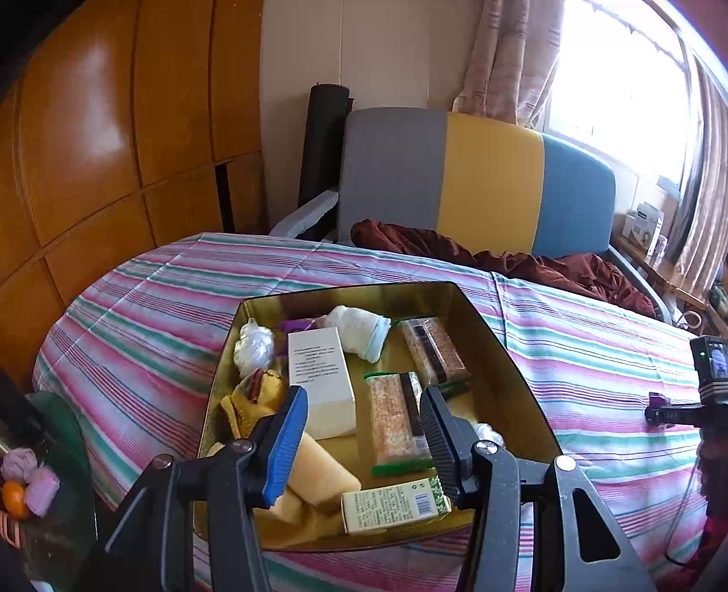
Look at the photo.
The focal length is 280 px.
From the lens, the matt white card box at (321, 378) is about 0.224 m away.
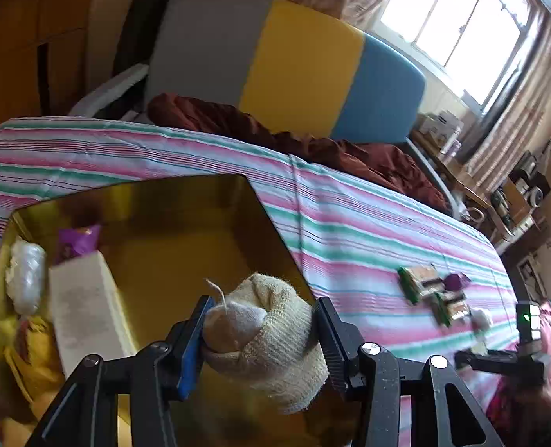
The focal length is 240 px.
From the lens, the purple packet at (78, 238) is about 0.169 m away.
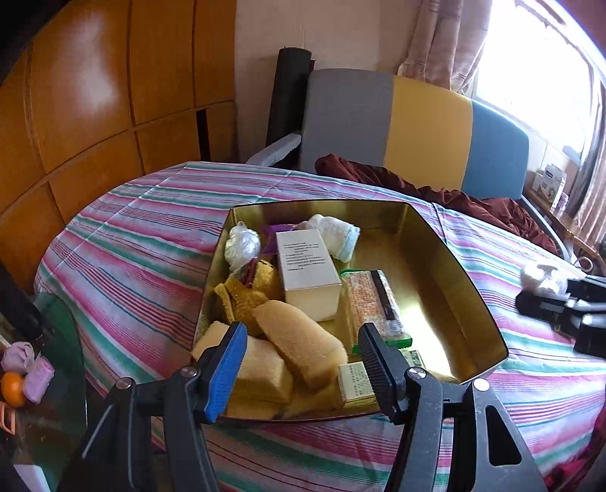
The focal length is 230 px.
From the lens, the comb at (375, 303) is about 0.224 m away.
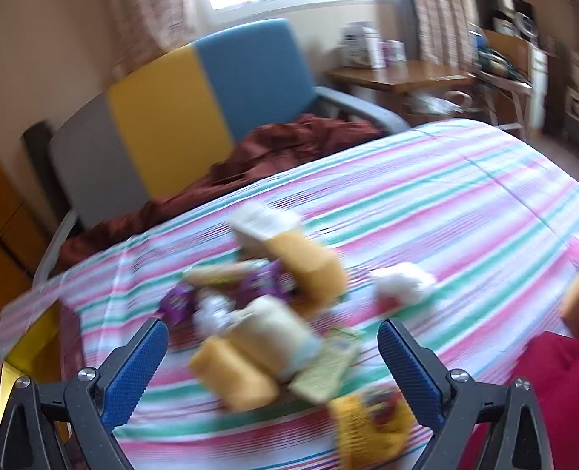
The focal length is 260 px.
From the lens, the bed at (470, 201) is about 0.328 m away.
